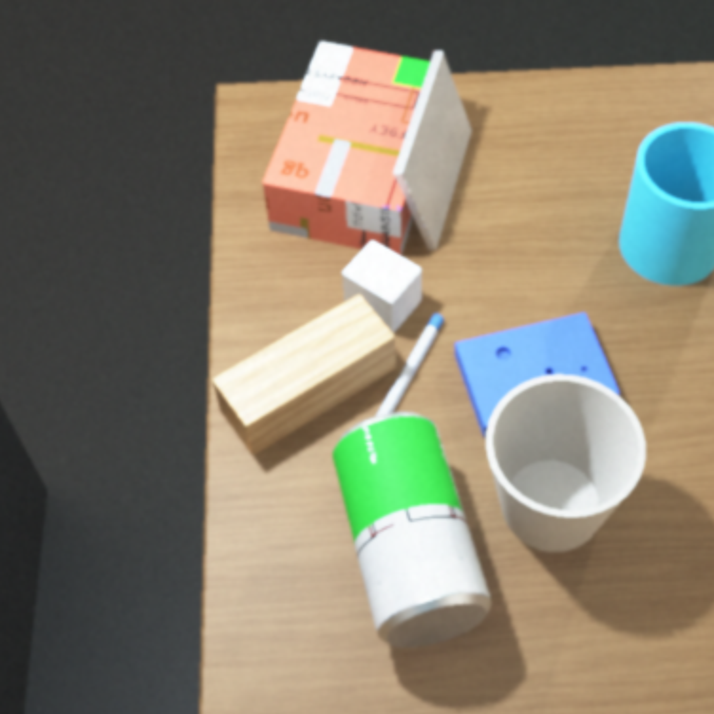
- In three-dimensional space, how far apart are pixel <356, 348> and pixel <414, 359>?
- Approx. 5.2 cm
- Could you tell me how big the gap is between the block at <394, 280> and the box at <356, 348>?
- Approx. 0.7 cm
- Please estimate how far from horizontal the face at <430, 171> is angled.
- Approx. 72°
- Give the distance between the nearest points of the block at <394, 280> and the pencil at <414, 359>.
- Approx. 1.5 cm
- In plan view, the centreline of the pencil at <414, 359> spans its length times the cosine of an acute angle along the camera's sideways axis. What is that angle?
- Approx. 63°
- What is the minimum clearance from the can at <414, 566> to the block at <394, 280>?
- Approx. 9.1 cm
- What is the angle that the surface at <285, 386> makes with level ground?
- Approx. 1°
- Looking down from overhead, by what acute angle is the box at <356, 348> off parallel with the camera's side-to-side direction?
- Approx. 34°
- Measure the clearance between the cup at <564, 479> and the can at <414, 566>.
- Approx. 2.3 cm
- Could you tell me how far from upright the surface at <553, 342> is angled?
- Approx. 90°
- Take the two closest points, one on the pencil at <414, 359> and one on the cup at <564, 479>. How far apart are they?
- Approx. 8.4 cm
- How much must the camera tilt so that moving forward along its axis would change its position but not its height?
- Approx. 58°
